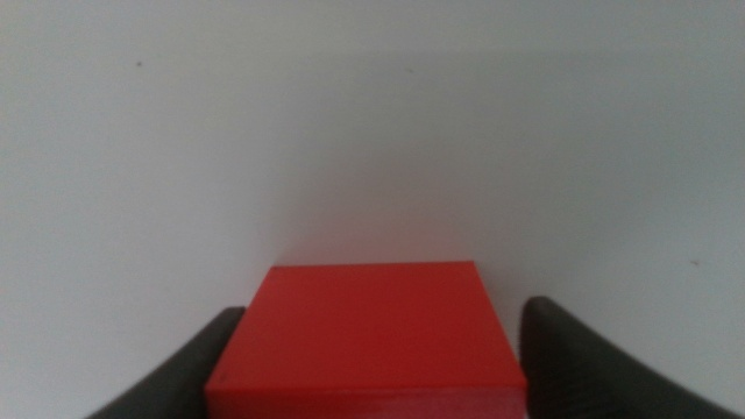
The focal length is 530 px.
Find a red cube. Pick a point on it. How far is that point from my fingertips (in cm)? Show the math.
Where the fingertips would meet: at (394, 338), depth ≈ 11.9 cm
Red cube: at (368, 332), depth ≈ 10.2 cm
Forward = object depth − fingertip depth = 10.2 − 11.9 = -1.7 cm
Right of the fingertips ≈ -0.6 cm
Down from the fingertips ≈ -0.5 cm
Distance = √(forward² + right² + down²) = √((-1.7)² + (-0.6)² + (-0.5)²) = 1.9 cm
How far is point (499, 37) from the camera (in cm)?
12.1
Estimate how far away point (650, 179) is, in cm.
13.0
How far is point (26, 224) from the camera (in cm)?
13.1
